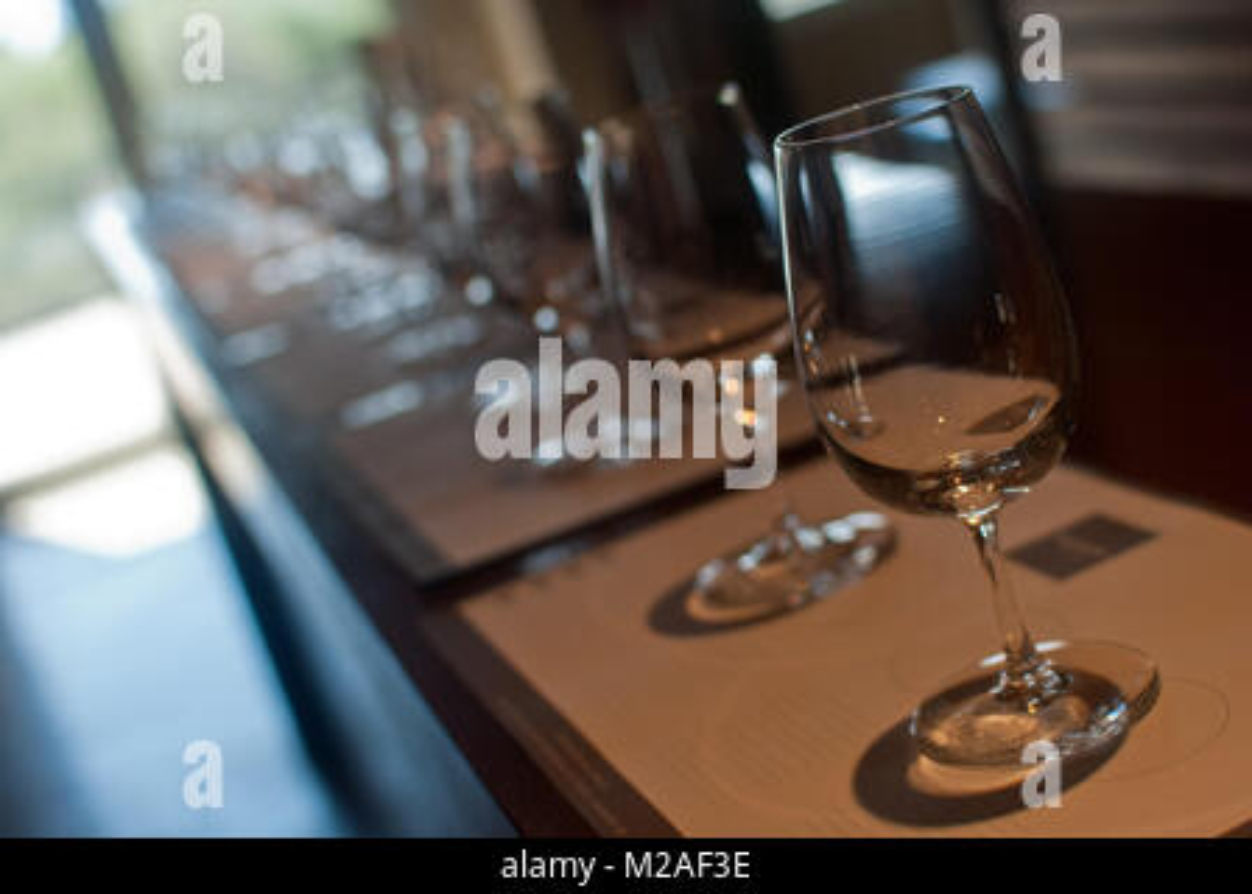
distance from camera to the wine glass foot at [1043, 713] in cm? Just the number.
66.0
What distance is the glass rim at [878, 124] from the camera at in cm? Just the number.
61.5
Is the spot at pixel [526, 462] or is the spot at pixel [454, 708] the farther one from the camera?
spot at pixel [526, 462]
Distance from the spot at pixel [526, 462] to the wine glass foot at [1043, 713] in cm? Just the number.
41.3
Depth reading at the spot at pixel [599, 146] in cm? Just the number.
80.9
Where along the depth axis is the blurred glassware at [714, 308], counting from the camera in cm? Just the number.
78.0
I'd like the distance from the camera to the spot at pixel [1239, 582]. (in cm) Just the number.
71.4
